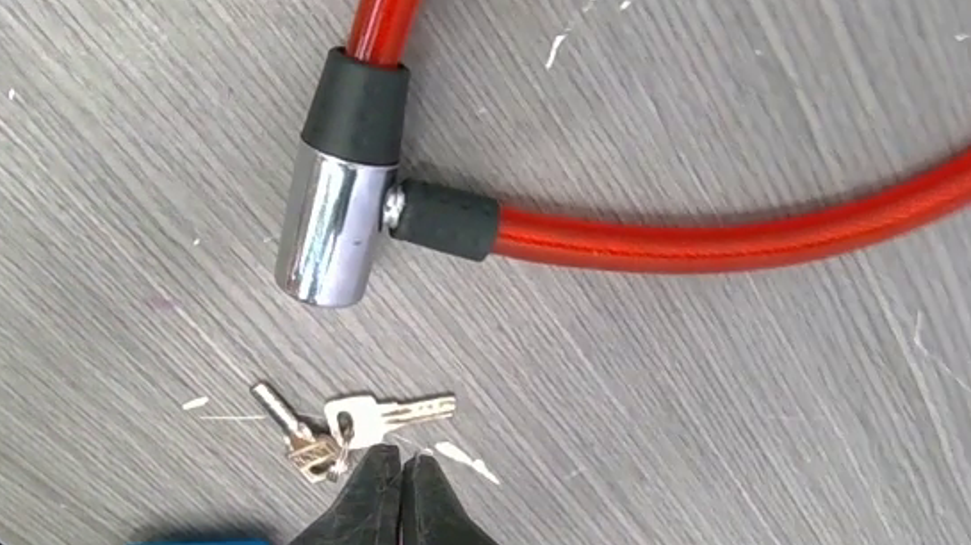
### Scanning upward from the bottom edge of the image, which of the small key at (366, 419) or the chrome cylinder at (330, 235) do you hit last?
the chrome cylinder

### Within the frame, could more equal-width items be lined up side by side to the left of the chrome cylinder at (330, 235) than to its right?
no

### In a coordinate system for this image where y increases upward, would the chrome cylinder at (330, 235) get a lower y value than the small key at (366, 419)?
no

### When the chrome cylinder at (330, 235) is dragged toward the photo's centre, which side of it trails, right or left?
left

